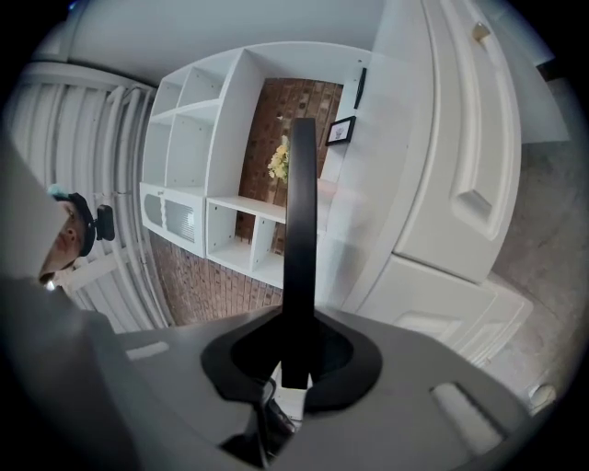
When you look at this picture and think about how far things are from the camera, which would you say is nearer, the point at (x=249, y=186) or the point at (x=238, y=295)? the point at (x=249, y=186)
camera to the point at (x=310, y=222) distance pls 9.5 cm
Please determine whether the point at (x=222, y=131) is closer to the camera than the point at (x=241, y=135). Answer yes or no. yes
